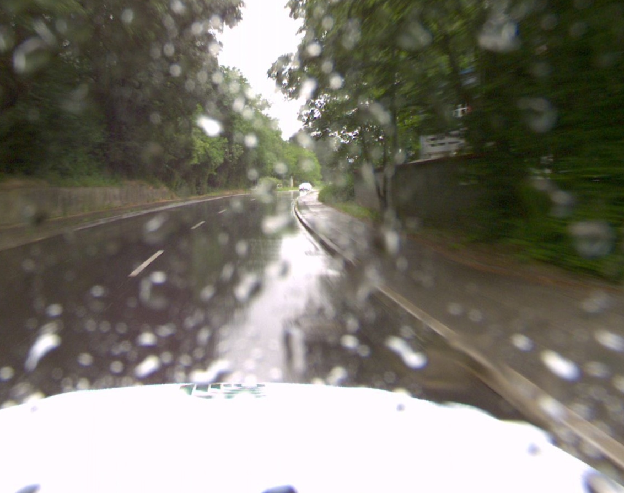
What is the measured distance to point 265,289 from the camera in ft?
25.4

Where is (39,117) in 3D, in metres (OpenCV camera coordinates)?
(-9.16, -4.23, 16.32)

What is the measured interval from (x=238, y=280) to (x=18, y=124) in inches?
539

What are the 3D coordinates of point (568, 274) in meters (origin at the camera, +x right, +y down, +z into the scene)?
(3.55, 0.33, 8.61)

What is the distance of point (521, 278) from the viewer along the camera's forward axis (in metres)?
8.34

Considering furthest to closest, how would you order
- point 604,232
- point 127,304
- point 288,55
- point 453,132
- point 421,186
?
1. point 421,186
2. point 288,55
3. point 453,132
4. point 604,232
5. point 127,304

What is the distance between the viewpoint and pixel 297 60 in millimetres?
11651

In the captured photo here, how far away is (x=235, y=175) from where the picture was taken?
68.8 m

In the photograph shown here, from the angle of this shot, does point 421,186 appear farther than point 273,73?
Yes

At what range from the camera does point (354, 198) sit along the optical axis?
29650 millimetres

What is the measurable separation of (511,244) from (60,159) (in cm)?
1996

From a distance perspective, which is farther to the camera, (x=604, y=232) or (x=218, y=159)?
(x=218, y=159)

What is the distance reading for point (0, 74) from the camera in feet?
51.7

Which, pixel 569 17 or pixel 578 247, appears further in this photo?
pixel 578 247

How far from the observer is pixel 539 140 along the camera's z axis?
30.7 ft

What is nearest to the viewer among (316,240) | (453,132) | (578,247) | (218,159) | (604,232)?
(604,232)

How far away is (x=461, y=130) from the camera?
11918mm

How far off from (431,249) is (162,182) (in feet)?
99.9

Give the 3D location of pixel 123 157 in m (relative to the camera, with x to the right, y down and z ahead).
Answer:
(-10.67, -4.86, 28.34)

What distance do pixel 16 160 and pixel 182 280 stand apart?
13.6m

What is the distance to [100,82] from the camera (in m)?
30.7

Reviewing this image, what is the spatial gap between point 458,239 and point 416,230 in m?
2.42

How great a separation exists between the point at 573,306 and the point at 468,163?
14.6 ft
